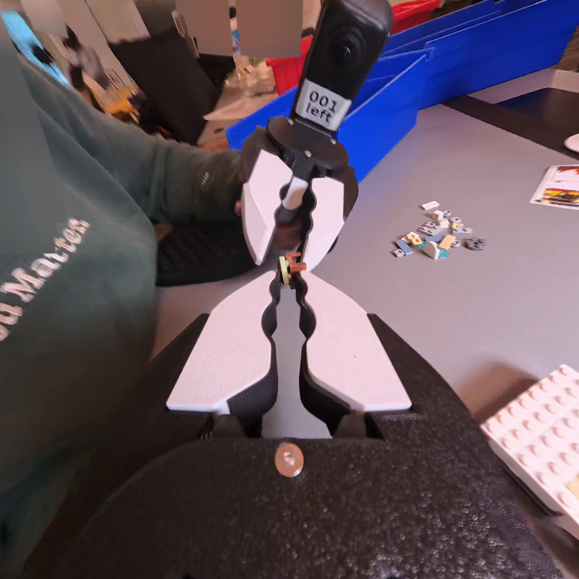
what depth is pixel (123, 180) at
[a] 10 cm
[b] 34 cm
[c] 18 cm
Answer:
b
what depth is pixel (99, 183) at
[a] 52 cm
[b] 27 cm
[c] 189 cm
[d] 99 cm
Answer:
b
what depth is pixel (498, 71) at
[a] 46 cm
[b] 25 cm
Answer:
a
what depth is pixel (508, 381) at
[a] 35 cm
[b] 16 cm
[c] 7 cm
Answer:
b
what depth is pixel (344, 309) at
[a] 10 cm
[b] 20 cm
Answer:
a
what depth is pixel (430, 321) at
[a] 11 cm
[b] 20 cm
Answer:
b
